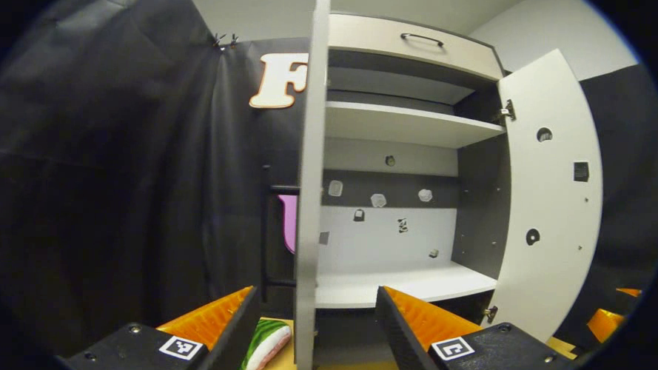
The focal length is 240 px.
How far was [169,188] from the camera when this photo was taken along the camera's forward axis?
1.985 feet

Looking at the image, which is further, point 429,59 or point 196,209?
point 196,209

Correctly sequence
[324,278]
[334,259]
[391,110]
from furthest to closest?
[334,259] → [324,278] → [391,110]

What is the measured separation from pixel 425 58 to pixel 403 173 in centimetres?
39.7

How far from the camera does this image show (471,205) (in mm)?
632

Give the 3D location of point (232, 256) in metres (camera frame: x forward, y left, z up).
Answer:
(0.794, 0.357, -0.303)

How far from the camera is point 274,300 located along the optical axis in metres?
0.799

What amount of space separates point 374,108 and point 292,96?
49.0 cm

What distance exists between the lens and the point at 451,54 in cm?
44.0

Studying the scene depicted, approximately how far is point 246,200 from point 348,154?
40.1 centimetres

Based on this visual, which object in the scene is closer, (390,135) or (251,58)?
(390,135)

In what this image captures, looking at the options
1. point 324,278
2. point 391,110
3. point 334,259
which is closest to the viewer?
point 391,110

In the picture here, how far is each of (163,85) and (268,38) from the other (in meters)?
0.601

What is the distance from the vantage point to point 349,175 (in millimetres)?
702

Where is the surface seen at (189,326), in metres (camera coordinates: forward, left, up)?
(0.080, 0.067, -0.078)

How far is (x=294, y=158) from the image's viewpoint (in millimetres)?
811

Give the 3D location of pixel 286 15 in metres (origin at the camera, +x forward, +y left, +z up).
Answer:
(0.850, 0.192, 0.926)

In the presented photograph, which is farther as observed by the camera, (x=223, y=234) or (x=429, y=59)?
(x=223, y=234)

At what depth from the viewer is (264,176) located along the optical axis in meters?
0.806

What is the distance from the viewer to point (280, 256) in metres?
0.800

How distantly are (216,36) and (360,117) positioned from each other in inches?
31.19

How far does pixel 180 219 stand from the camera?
2.174 feet

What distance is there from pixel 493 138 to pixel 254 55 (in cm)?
94.6
